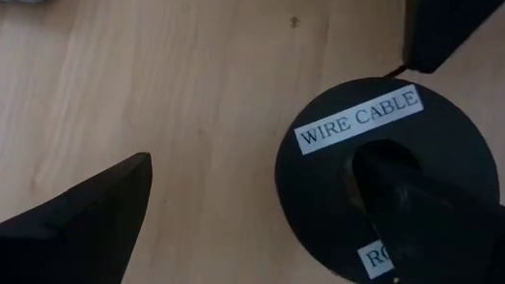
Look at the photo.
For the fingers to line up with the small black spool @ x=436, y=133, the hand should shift 59 mm to the right.
